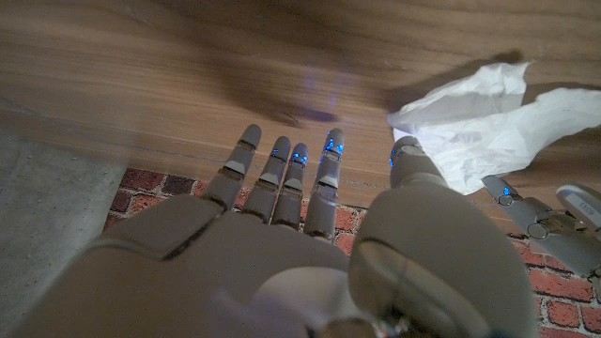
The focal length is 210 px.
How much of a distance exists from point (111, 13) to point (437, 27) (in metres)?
0.169

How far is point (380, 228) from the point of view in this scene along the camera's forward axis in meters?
0.048

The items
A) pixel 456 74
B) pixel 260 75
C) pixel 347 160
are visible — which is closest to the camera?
pixel 456 74

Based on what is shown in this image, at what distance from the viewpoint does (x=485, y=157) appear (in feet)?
0.574

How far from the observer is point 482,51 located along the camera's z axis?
102 millimetres

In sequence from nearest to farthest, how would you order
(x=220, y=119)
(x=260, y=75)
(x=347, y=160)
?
1. (x=260, y=75)
2. (x=220, y=119)
3. (x=347, y=160)

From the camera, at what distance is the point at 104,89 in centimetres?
19.6

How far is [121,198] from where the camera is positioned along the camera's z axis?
611 mm

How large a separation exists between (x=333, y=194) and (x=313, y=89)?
0.234ft

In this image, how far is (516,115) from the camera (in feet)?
0.450

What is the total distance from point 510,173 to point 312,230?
0.258m

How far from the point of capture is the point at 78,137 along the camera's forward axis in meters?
0.375

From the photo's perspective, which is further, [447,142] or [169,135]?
[169,135]

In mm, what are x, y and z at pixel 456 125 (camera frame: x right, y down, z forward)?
(106, -33, 145)

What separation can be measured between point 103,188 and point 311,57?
0.772 m

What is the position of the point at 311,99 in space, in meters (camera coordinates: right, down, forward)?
(0.005, -0.055, 0.160)

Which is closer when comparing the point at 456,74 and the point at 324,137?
the point at 456,74

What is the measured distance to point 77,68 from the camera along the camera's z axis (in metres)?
0.170

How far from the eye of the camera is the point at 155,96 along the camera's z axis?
0.193 meters

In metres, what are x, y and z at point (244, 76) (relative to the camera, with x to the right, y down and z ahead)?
(-0.042, -0.065, 0.148)

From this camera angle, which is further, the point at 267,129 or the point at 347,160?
the point at 347,160

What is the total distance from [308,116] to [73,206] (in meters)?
0.743

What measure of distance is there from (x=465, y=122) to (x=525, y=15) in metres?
0.066
